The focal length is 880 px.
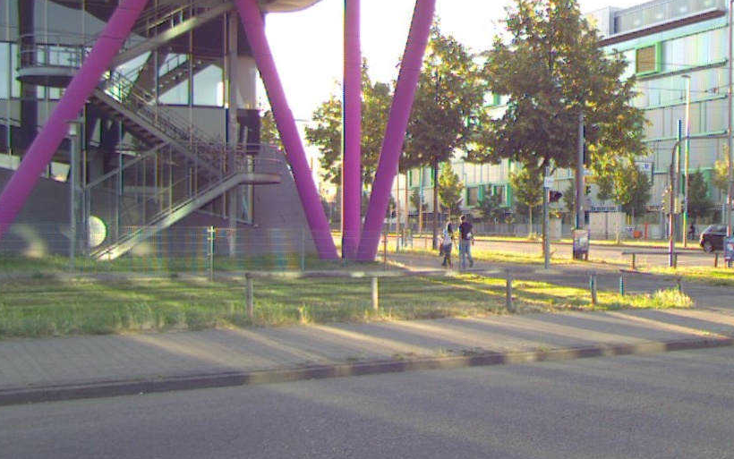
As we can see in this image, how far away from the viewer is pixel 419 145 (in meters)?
49.5

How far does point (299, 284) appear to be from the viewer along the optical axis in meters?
20.8

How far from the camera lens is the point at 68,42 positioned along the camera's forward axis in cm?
3204

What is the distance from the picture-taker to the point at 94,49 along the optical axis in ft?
98.7

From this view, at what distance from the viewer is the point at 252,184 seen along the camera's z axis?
39.5 metres

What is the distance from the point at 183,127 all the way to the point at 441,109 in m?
19.1

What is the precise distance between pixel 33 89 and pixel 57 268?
20.2 metres

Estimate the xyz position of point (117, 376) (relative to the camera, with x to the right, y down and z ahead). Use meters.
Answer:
(-2.44, 1.41, 9.05)

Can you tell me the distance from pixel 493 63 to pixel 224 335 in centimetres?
3211

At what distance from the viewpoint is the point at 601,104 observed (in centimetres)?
3792

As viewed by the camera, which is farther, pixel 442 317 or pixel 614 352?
pixel 442 317

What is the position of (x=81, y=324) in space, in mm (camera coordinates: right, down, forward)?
(-3756, 1216, 12230)

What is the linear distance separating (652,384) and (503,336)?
346 centimetres

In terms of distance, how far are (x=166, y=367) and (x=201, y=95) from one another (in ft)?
116

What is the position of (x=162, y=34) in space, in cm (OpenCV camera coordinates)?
(-731, -681, 3306)

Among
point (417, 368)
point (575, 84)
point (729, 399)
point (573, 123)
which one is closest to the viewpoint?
point (729, 399)

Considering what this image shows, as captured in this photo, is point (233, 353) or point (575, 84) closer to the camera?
point (233, 353)

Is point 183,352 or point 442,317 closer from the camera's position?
point 183,352

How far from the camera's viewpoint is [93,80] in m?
32.6

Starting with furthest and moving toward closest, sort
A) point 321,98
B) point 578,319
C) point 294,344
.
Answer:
point 321,98
point 578,319
point 294,344

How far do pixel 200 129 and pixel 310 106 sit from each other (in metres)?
22.4

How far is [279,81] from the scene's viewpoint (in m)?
32.9

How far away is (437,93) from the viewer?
5025 centimetres
